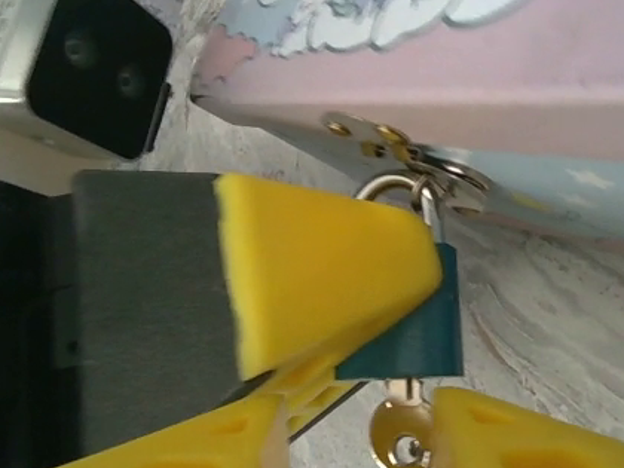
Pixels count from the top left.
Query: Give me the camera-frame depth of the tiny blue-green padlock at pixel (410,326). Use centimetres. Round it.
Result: Approx. 10 cm
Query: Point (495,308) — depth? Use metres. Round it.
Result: Approx. 0.18 m
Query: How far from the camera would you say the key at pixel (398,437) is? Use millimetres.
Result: Approx. 106 mm
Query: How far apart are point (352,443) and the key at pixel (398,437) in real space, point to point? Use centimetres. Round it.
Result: Approx. 13 cm
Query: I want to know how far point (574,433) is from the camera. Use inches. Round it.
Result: Approx. 3 in
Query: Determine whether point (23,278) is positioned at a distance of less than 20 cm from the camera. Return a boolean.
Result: True
